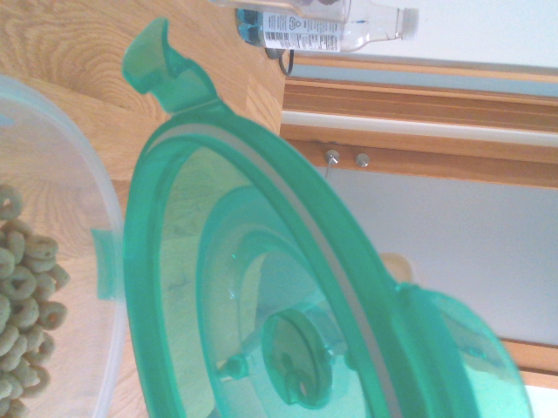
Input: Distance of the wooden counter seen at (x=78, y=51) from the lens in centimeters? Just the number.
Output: 34
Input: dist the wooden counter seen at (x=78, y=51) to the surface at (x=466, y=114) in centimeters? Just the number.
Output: 203
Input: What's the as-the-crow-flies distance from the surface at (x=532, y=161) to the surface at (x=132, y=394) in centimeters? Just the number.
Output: 219
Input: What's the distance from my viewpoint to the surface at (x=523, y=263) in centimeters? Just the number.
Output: 225
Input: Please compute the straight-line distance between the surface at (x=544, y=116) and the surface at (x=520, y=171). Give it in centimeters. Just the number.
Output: 29
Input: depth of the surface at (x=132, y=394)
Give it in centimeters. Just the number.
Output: 47
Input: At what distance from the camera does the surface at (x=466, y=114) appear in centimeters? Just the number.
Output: 214
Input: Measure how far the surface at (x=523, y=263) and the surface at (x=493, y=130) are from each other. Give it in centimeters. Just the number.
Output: 58
